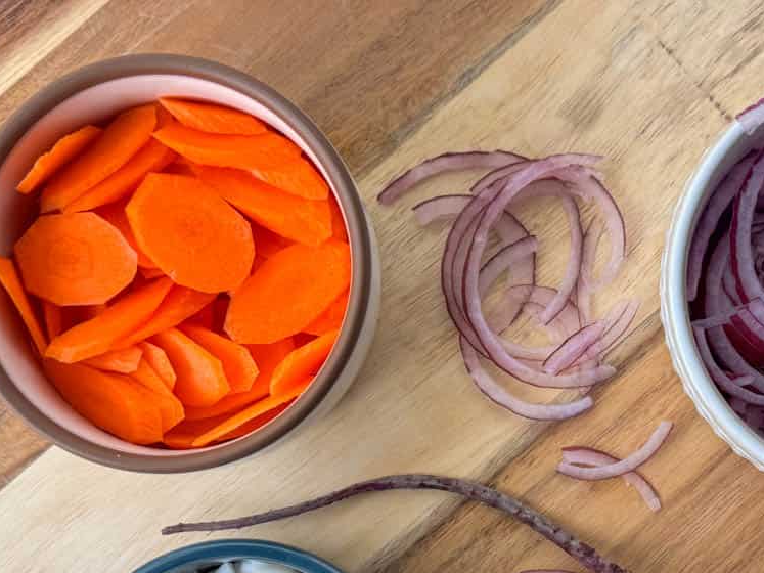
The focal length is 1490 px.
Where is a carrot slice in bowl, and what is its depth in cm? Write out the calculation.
Position in the image: (232, 148)
Opposite edges: (154, 137), (302, 158)
Apparent size = √((302 - 154)² + (158 - 137)²) = 149 px
True size ≈ 3.7 cm
Depth = focal length × true size / apparent size = 1490 × 3.7 / 149 = 37.0 cm
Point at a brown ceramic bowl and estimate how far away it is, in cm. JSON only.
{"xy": [13, 216], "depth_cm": 37.0}
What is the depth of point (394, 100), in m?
0.405
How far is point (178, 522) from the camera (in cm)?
41.0
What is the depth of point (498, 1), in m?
0.404
